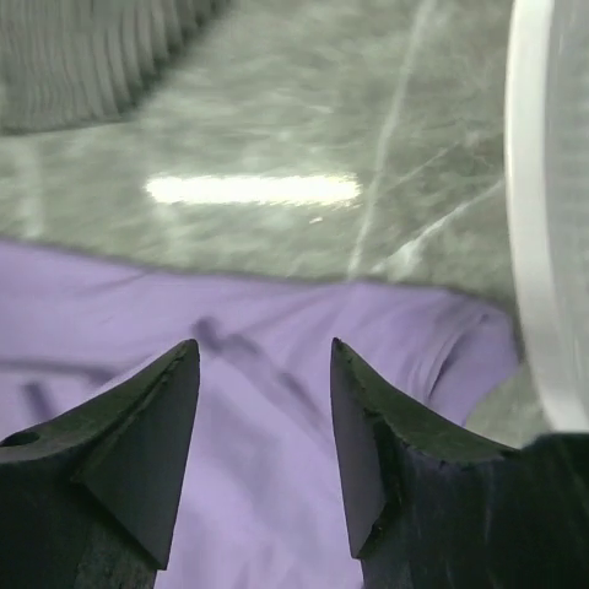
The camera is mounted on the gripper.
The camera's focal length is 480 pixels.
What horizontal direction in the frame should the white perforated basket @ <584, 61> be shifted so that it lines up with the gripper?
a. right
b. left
b. left
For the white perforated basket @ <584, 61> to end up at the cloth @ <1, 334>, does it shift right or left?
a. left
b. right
a. left
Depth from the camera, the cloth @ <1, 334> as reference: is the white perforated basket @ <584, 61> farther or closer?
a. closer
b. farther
a. closer
